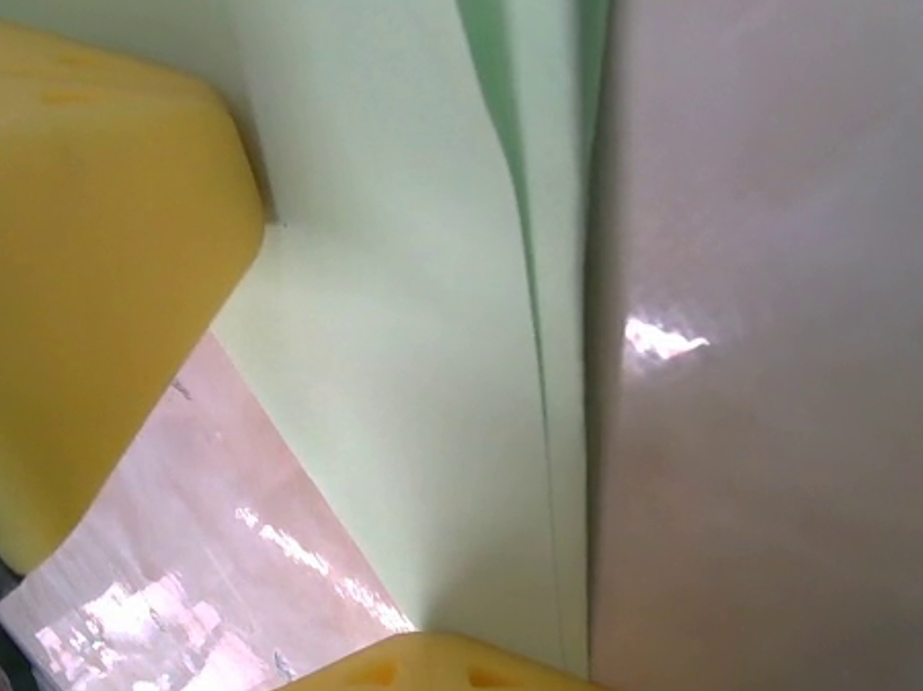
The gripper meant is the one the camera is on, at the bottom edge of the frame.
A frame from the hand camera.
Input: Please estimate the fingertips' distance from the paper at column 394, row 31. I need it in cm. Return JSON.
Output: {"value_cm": 6.9}
